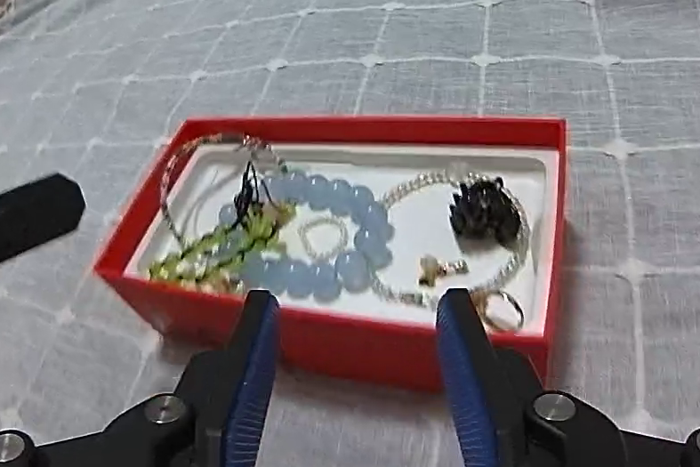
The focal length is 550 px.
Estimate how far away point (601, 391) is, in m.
0.175
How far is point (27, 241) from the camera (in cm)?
13.1
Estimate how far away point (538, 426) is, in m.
0.076
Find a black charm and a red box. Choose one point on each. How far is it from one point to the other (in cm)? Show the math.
Black charm: pixel (483, 212), depth: about 18.7 cm
Red box: pixel (335, 344), depth: about 18.0 cm
Difference in the image plane: about 6.8 cm
Depth difference = 18.7 - 18.0 = 0.7 cm
Straight-line distance = sqrt(difference in the image plane^2 + depth difference^2) = sqrt(6.8^2 + 0.7^2) = 6.8 cm
